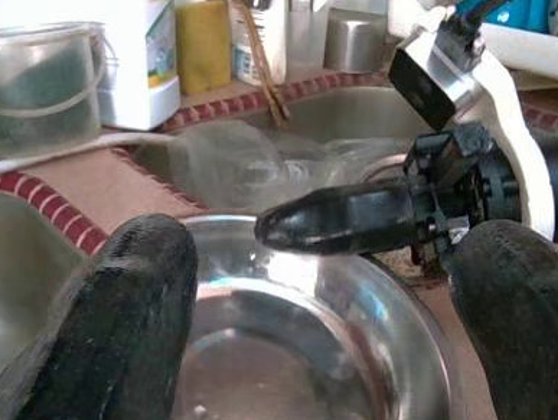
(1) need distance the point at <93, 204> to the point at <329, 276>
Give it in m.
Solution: Straight line: 0.21 meters.
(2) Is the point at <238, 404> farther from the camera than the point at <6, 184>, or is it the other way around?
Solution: The farther one is the point at <6, 184>.
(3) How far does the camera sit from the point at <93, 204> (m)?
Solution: 0.41 meters.
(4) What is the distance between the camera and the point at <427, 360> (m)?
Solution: Roughly 0.24 meters from the viewpoint.
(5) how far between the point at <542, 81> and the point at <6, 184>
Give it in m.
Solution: Looks like 0.54 meters.
